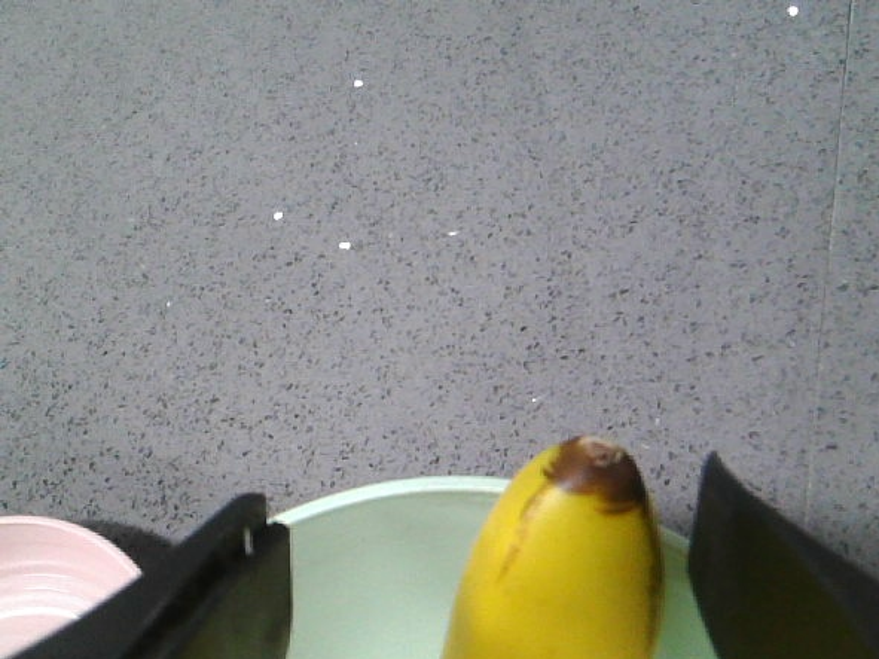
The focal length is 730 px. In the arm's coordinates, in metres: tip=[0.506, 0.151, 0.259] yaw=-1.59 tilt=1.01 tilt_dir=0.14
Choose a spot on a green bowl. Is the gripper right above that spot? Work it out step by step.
Green bowl: pixel (381, 549)
Where the gripper would land: (509, 568)
Error right in the picture ~ -0.046 m
Error up in the picture ~ 0.027 m
Picture right, in the arm's axes = (cos(yaw), sin(yaw)) = (cos(-1.59), sin(-1.59)) = (-0.019, -1.000)
Picture up, in the arm's axes = (-sin(yaw), cos(yaw)) = (1.000, -0.019)
Move = error right * picture right + error up * picture up = -0.046 * (-0.019, -1.000) + 0.027 * (1.000, -0.019) = (0.028, 0.045) m
Goal = tip + move = (0.506, 0.151) + (0.028, 0.045) = (0.534, 0.196) m
Length of the move = sqrt(0.028**2 + 0.045**2) = 0.053 m
Lined up (within 0.02 m)? 0.053 >= 0.02, so no
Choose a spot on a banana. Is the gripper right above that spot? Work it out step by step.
Banana: pixel (556, 609)
Where the gripper would land: (509, 568)
Error right in the picture ~ 0.007 m
Error up in the picture ~ -0.006 m
Picture right, in the arm's axes = (cos(yaw), sin(yaw)) = (cos(-1.59), sin(-1.59)) = (-0.019, -1.000)
Picture up, in the arm's axes = (-sin(yaw), cos(yaw)) = (1.000, -0.019)
Move = error right * picture right + error up * picture up = 0.007 * (-0.019, -1.000) + (-0.006) * (1.000, -0.019) = (-0.006, -0.007) m
Goal = tip + move = (0.506, 0.151) + (-0.006, -0.007) = (0.500, 0.144) m
Length of the move = sqrt((-0.006)**2 + (-0.007)**2) = 0.009 m
Lined up (within 0.02 m)? 0.009 < 0.02, so yes
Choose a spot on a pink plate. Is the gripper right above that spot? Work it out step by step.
Pink plate: pixel (61, 569)
Where the gripper would land: (509, 568)
Error right in the picture ~ -0.190 m
Error up in the picture ~ 0.051 m
Picture right, in the arm's axes = (cos(yaw), sin(yaw)) = (cos(-1.59), sin(-1.59)) = (-0.019, -1.000)
Picture up, in the arm's axes = (-sin(yaw), cos(yaw)) = (1.000, -0.019)
Move = error right * picture right + error up * picture up = -0.190 * (-0.019, -1.000) + 0.051 * (1.000, -0.019) = (0.055, 0.189) m
Goal = tip + move = (0.506, 0.151) + (0.055, 0.189) = (0.561, 0.340) m
Length of the move = sqrt(0.055**2 + 0.189**2) = 0.197 m
Lined up (within 0.02 m)? 0.197 >= 0.02, so no
